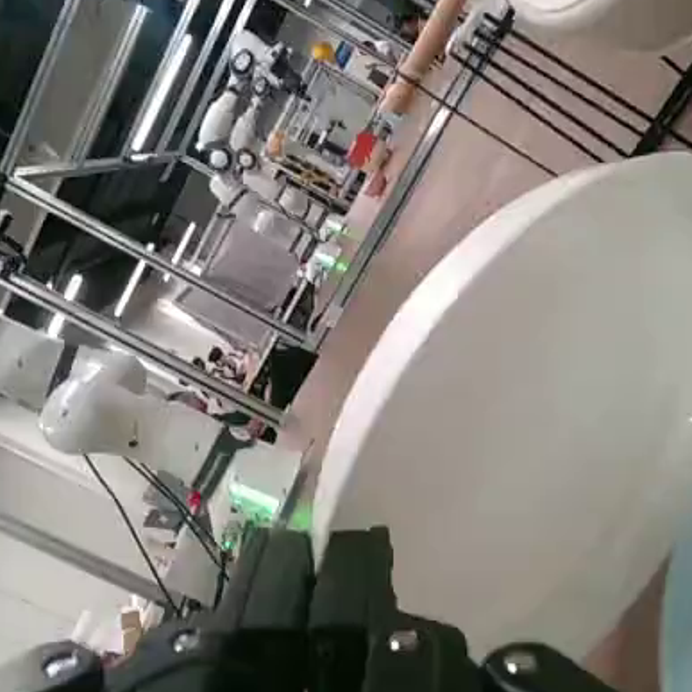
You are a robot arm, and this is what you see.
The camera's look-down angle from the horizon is 7 degrees.
